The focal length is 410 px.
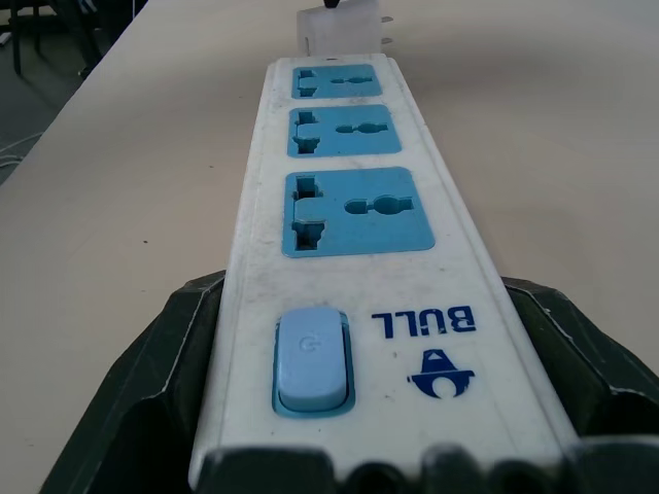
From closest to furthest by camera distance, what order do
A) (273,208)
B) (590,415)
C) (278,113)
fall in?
(590,415)
(273,208)
(278,113)

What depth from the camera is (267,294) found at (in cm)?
7.5

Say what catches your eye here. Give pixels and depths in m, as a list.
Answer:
- pale blue switch [309,357]: 0.064 m

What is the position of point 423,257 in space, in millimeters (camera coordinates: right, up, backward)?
(20, -2, -80)

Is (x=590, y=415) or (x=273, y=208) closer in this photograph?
(x=590, y=415)

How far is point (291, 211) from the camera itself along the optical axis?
0.090 meters

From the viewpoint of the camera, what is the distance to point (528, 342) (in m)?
0.068

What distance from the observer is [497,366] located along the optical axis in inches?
2.53

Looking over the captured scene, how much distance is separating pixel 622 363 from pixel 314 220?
5.9 cm

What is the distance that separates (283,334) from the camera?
6.7 centimetres

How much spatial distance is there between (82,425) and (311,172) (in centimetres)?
7.1

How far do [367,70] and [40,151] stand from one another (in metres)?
0.171

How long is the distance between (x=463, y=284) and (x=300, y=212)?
0.122ft

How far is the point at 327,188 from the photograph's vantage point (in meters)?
0.098

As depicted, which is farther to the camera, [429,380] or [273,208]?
[273,208]

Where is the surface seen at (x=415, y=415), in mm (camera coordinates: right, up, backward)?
(14, -25, -61)

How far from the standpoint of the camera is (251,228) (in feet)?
0.288

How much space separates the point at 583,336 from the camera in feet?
0.217
